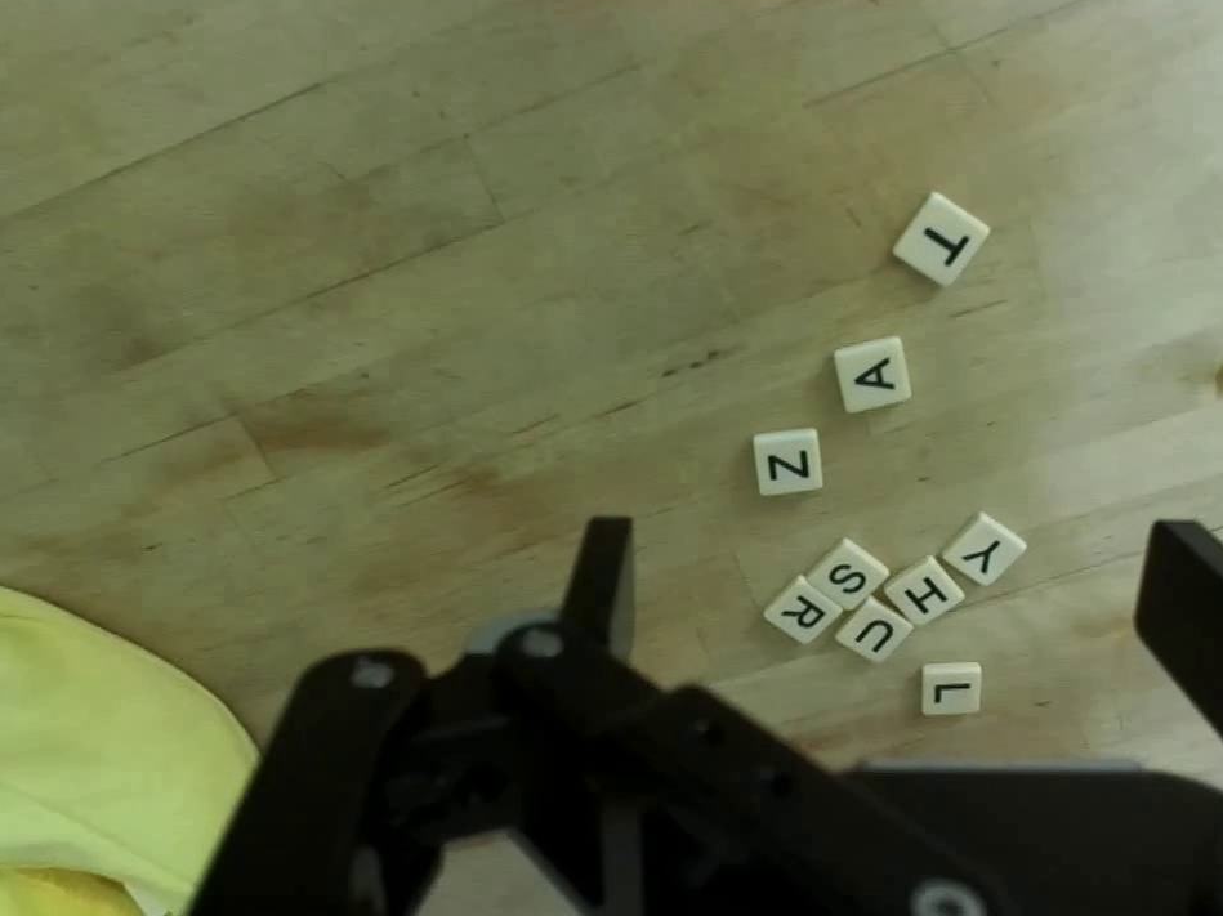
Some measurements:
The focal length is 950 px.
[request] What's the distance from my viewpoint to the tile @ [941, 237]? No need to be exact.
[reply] 25 cm.
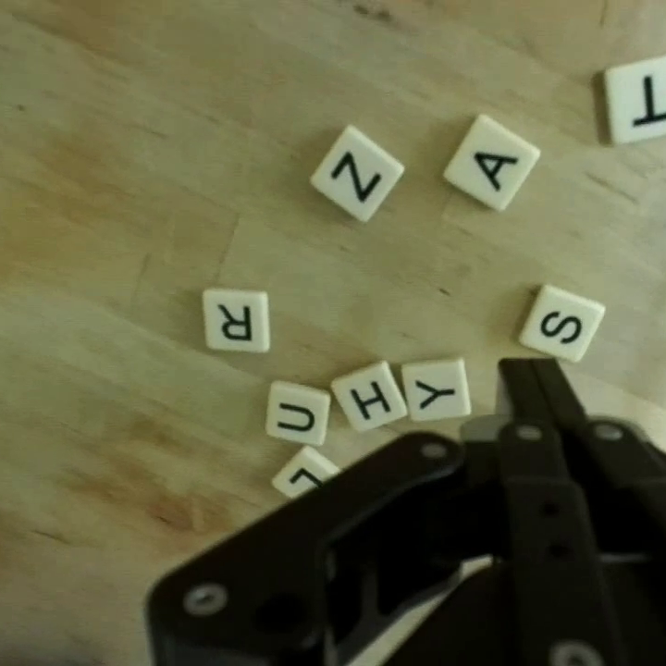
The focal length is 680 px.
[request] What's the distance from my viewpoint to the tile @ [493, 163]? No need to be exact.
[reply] 18 cm.
